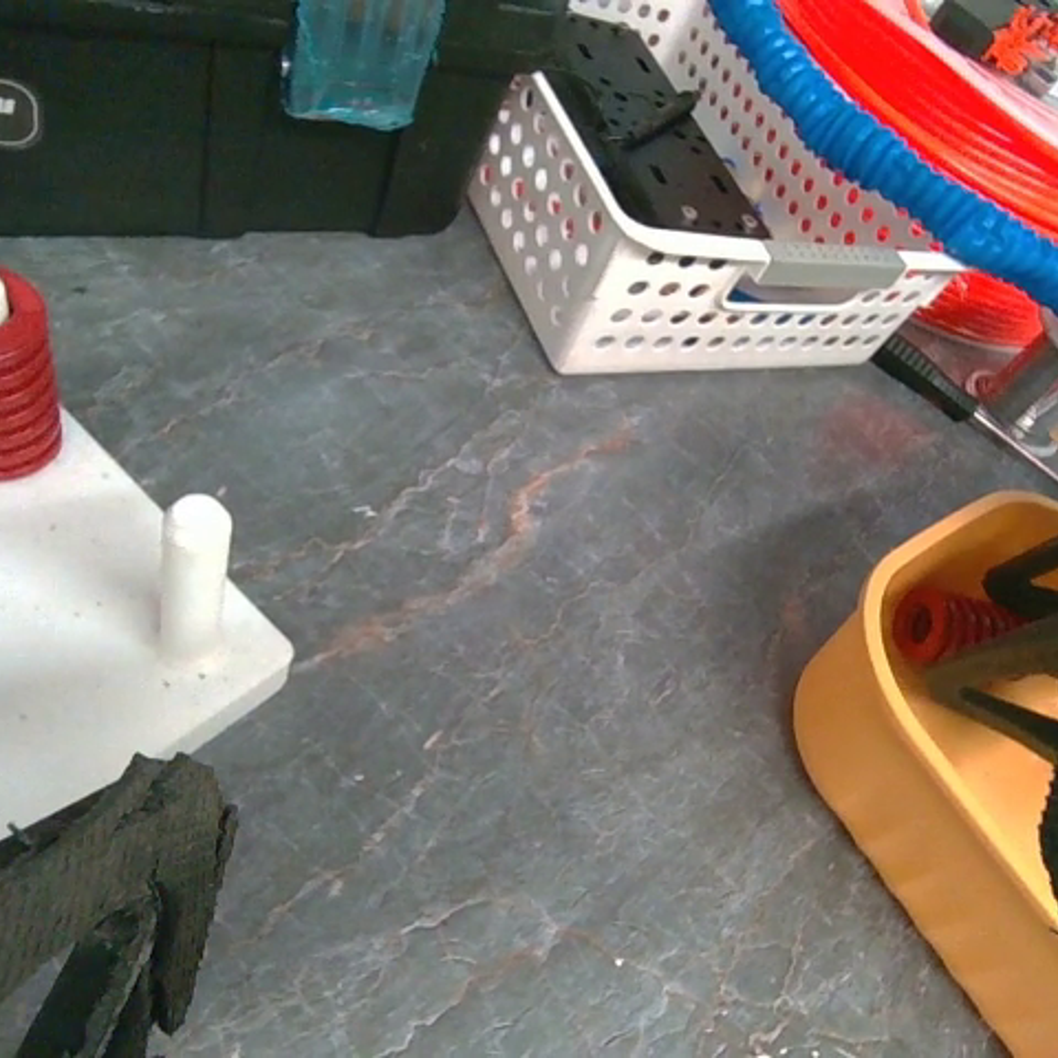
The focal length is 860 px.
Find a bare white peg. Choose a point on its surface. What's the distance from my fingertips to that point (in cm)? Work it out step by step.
Where the fingertips would meet: pixel (645, 840), depth ≈ 9.5 cm
Bare white peg: pixel (195, 578), depth ≈ 19.5 cm
Forward = object depth - fingertip depth = 19.5 - 9.5 = 10.0 cm
Right of the fingertips ≈ -10.2 cm
Down from the fingertips ≈ -2.4 cm
Total distance = √(forward² + right² + down²) = √(10.0² + (-10.2)² + (-2.4)²) = 14.5 cm
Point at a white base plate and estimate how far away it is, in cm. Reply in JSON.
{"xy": [54, 664], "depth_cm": 21.1}
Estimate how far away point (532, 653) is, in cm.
28.5
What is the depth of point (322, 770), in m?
0.236
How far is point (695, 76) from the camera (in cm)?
53.4
